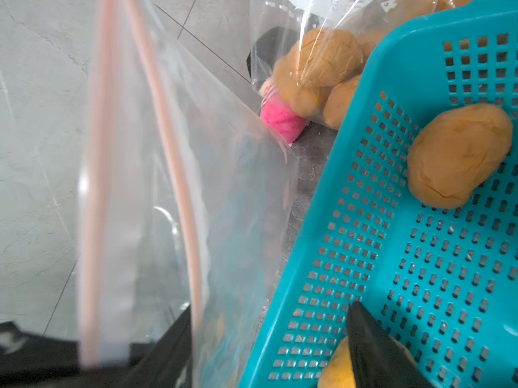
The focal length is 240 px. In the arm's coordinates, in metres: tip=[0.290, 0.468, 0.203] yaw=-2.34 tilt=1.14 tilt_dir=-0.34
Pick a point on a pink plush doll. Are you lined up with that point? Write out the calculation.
Pink plush doll: at (280, 121)
Going straight down, the gripper lands at: (416, 315)
Offset right in the image ≈ -0.109 m
Offset up in the image ≈ 0.232 m
Image right, in the arm's axes = (cos(yaw), sin(yaw)) = (cos(-2.34), sin(-2.34)) = (-0.696, -0.718)
Image up, in the arm's axes = (-sin(yaw), cos(yaw)) = (0.718, -0.696)
Move = offset right × image right + offset up × image up = -0.109 × (-0.696, -0.718) + 0.232 × (0.718, -0.696) = (0.242, -0.083) m
Goal = tip + move = (0.290, 0.468) + (0.242, -0.083) = (0.532, 0.385) m
Length of the move = √(0.242² + (-0.083)²) = 0.256 m
Lined up (within 0.02 m)? 0.256 ≥ 0.02, so no
